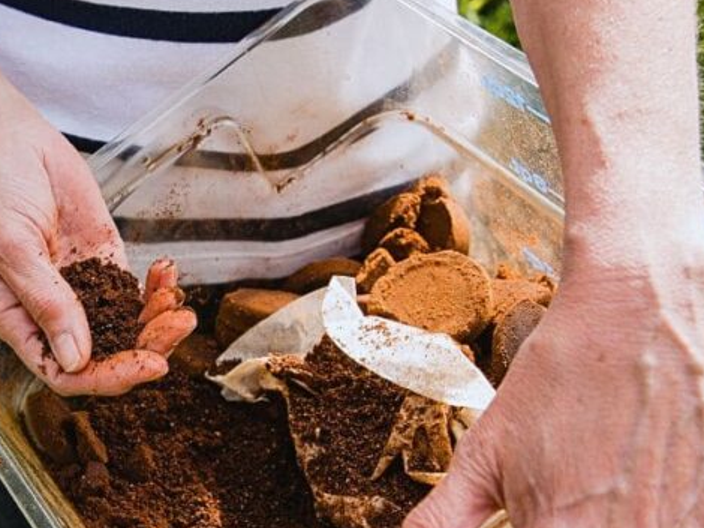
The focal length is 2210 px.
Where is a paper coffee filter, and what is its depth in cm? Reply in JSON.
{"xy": [358, 344], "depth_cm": 94.3}
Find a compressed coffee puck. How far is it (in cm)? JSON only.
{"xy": [435, 294], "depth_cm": 96.0}
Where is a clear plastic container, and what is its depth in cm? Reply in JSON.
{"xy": [268, 221], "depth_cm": 106.2}
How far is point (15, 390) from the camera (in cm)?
101.8
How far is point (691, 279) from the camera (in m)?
0.810
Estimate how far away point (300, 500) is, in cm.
94.5
